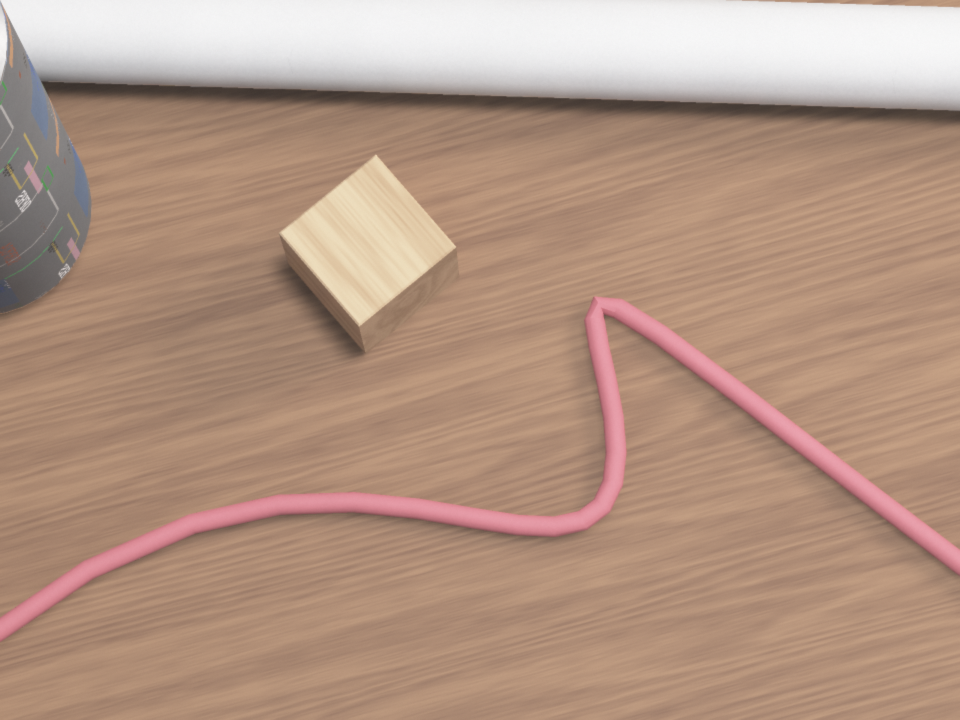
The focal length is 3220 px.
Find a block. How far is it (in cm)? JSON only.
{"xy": [370, 254], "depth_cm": 75.2}
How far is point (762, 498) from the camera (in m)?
0.767
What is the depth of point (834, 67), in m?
0.766
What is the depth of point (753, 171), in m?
0.785
